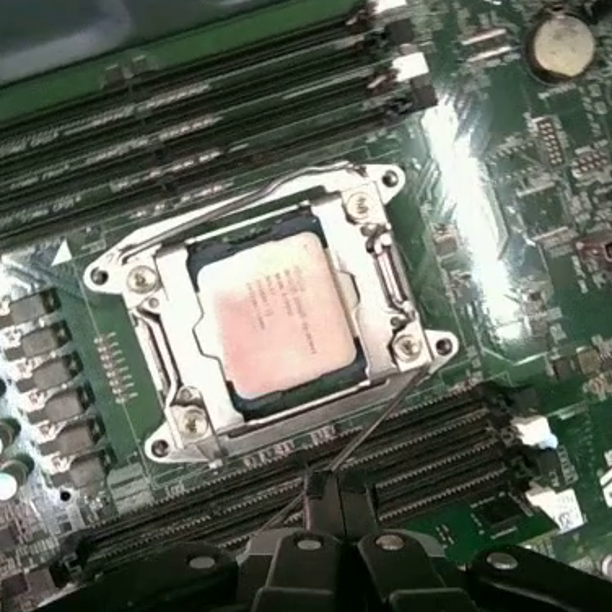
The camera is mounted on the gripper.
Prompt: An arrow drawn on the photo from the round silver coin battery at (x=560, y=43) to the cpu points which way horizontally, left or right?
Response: Left

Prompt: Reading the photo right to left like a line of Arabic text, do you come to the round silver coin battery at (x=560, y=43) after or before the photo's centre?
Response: Before

